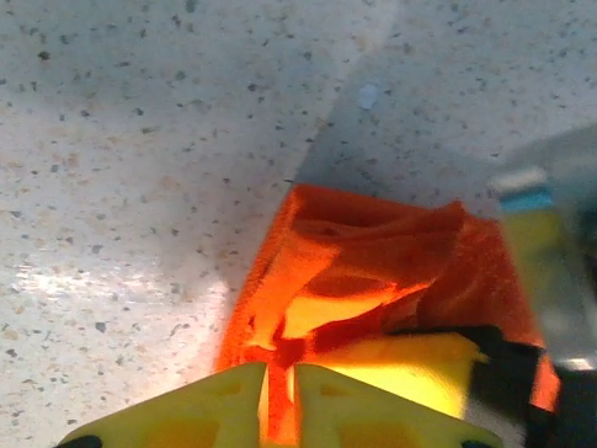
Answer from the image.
Query: Ranking the spot at pixel (x=406, y=56) and the spot at pixel (x=152, y=92) by distance from the camera, which comes out farther? Reply in plain English.
Result: The spot at pixel (x=406, y=56) lies farther out.
Query: what is distance of the spot at pixel (x=457, y=219) to the camera
I need it in inches. Reply in plain English.
Result: It's roughly 5.9 inches from the lens.
Query: how far behind the spot at pixel (x=453, y=443), depth-wise, is the spot at pixel (x=281, y=81), in inches? Reply in plain English.
Result: Depth difference is 3.3 inches.
Query: Give me the range from the camera to the t-shirt at (x=371, y=251). I need it in inches. Reply in plain English.
Result: The depth is 5.6 inches.
